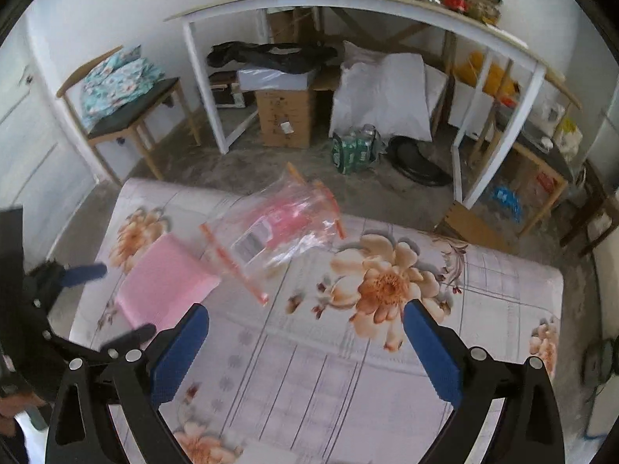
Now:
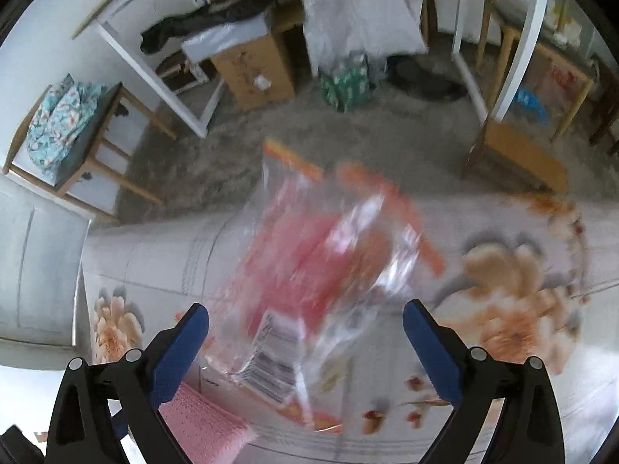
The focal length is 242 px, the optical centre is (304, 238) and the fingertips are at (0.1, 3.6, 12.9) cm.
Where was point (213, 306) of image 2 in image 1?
[228, 219]
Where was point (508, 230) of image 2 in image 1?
[396, 234]
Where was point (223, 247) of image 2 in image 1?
[241, 203]
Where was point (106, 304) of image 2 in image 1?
[142, 214]
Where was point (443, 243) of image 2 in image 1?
[350, 227]
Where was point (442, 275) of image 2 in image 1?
[345, 238]
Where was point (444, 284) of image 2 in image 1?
[346, 243]
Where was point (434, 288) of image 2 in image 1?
[340, 243]
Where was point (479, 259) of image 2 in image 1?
[371, 239]
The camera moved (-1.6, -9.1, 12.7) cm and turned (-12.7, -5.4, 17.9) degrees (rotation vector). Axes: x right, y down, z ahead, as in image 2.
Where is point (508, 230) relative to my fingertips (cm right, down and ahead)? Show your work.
In image 1: (396, 234)
Lens distortion: too large to triangulate
Estimated depth: about 11.1 cm
Right of the camera: about 12.9 cm
Down from the camera: about -0.5 cm
From the fingertips = (right, down, depth) - fingertips = (12.9, -0.5, 11.1) - (0.1, 3.6, 12.9) = (12.8, -4.1, -1.8) cm
Is that point where the fingertips would close? no
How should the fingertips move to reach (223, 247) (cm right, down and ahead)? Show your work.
In image 1: (241, 203)
Lens distortion: small
Corrected for the turn = (241, 203) rotated by (12.7, 5.4, -17.9) degrees = (246, 166)
Parallax in y = 166 - 247 = -81 px
Pixels from centre = 166 - 238 = -72 px
Depth = (focal length * move down - pixels from centre * move ahead) / parallax = (242 * (-9.1) - (-72) * 12.7) / (-81) = (-2202.2 - (-914.4)) / (-81) = -1287.8 / (-81) = 15.9 cm
Right of the camera: about -5.5 cm
Down from the camera: about 0.6 cm
From the fingertips = (right, down, depth) - fingertips = (-5.5, 0.6, 15.9) - (0.1, 3.6, 12.9) = (-5.6, -3.0, 3.0) cm
Is that point where the fingertips would close? no
